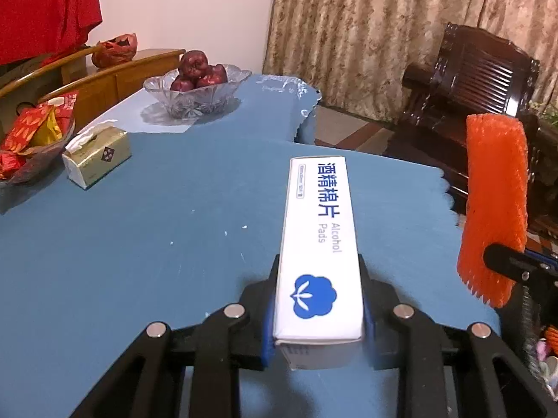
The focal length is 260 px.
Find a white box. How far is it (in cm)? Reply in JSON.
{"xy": [317, 307], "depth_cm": 8.5}
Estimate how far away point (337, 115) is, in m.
2.070
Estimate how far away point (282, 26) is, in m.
2.025
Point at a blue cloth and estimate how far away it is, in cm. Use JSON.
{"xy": [166, 240], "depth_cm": 26.6}
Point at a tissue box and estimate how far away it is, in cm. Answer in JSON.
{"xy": [107, 150], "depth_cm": 32.2}
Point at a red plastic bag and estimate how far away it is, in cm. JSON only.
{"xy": [117, 50], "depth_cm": 79.7}
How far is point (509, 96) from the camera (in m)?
1.267
